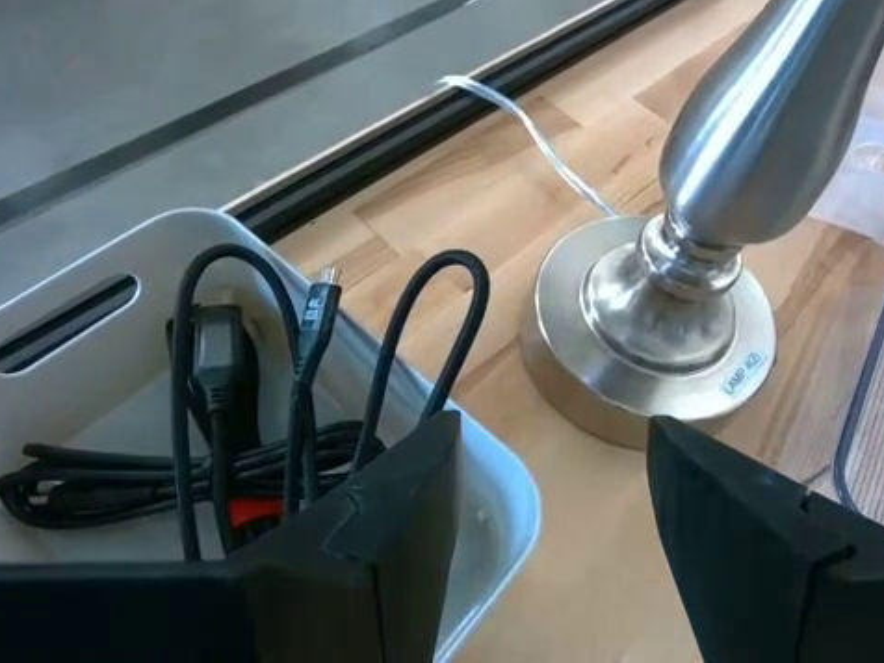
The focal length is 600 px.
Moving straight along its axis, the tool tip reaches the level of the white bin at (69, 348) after 12.5 cm.
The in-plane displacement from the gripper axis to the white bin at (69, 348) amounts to 18.3 cm to the left and 3.1 cm down.
